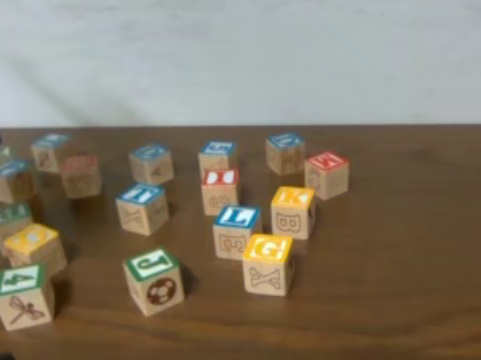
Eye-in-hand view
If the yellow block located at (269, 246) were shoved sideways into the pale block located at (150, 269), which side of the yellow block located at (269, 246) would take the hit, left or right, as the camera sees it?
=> left
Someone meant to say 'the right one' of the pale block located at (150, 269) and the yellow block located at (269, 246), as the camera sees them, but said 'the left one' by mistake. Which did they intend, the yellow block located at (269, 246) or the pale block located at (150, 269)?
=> the yellow block
